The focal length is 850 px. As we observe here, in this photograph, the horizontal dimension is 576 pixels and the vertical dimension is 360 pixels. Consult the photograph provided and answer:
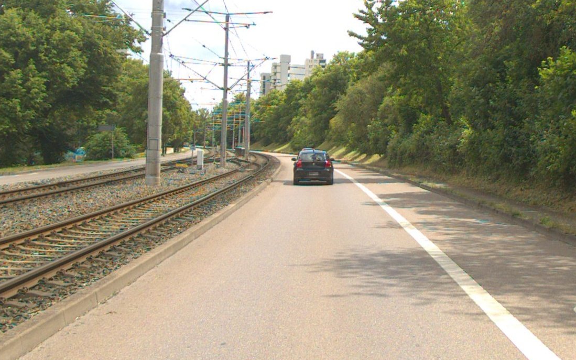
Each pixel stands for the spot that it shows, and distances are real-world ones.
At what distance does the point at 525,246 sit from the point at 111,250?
6.60 metres

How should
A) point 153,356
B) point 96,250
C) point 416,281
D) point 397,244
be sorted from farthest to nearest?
point 397,244 > point 96,250 > point 416,281 > point 153,356

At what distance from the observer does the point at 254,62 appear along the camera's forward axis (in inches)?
2432

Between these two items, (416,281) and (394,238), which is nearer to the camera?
(416,281)

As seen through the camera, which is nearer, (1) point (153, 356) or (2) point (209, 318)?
(1) point (153, 356)

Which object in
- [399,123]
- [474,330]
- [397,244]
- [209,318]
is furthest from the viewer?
[399,123]

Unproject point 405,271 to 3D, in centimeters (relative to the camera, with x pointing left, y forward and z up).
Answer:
(-148, 1063, -111)

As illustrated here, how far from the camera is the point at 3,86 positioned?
160ft

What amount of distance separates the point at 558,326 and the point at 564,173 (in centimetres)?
1394

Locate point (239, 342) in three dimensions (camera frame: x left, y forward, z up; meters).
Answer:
(0.39, 7.04, -1.27)

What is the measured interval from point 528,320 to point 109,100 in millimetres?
56583

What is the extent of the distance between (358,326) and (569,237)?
315 inches

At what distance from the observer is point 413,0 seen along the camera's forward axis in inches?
1617

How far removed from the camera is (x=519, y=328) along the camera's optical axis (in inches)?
289

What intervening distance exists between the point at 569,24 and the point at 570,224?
6.68m

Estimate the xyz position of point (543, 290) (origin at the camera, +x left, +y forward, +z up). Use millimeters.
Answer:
(-2874, 9384, -1187)

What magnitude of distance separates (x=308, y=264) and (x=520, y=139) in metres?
15.6

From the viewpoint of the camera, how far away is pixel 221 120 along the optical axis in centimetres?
6207

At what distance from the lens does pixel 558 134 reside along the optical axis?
21.2 m

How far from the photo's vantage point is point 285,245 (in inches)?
539

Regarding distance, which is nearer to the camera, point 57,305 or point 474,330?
point 474,330

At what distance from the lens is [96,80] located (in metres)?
62.9

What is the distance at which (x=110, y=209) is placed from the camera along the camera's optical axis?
19.4m
